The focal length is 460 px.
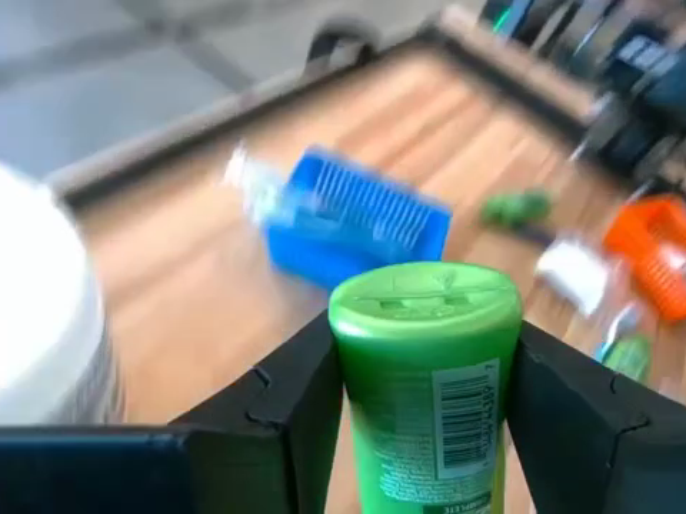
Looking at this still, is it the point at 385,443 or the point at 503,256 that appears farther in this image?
the point at 503,256

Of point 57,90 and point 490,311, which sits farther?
point 57,90

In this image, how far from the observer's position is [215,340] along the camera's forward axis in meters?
0.38

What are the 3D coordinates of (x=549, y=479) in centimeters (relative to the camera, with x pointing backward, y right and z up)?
(-7.3, 3.4, -3.7)

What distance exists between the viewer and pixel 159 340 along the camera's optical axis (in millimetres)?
369

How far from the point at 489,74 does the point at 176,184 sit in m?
0.54

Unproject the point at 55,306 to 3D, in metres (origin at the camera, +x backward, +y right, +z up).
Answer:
(-0.161, -0.096, -0.017)

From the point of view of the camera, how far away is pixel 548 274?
507 mm

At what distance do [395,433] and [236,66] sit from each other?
7.120 ft

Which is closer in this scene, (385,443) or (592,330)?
(385,443)

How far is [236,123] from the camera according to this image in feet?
1.73

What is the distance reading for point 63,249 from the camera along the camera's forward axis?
0.17 metres

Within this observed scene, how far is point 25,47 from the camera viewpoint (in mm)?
1759

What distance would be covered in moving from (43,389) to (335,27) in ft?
2.02

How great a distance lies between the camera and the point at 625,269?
1.708ft

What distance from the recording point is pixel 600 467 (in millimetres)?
59

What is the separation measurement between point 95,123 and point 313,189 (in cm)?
148.3

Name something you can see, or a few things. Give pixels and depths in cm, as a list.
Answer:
- small green bottle (425, 379): 8.2 cm
